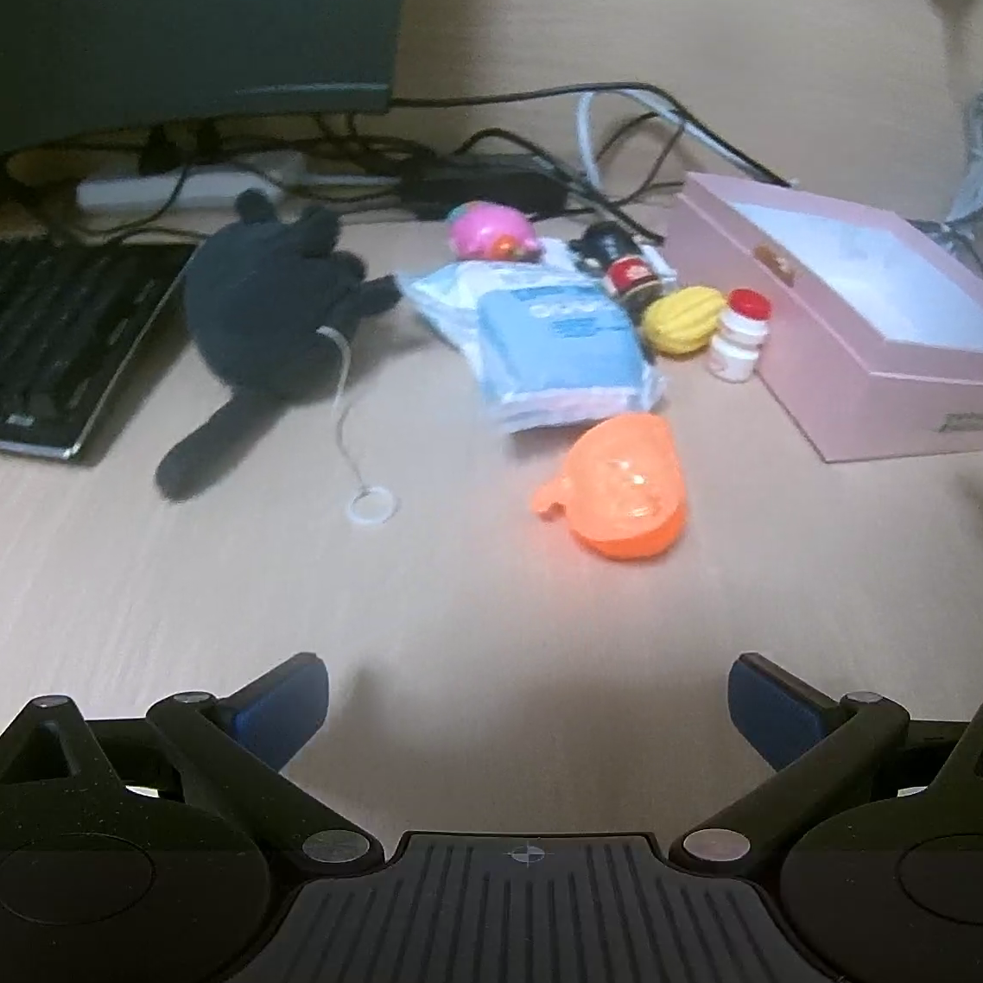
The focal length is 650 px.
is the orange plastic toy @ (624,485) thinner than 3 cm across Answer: no
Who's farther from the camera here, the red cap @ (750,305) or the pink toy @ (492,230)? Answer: the pink toy
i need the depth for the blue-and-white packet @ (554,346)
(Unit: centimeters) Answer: about 23.7 cm
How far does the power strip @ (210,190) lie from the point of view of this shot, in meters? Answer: about 0.388 m
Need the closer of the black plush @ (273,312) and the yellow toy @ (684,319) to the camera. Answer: the black plush
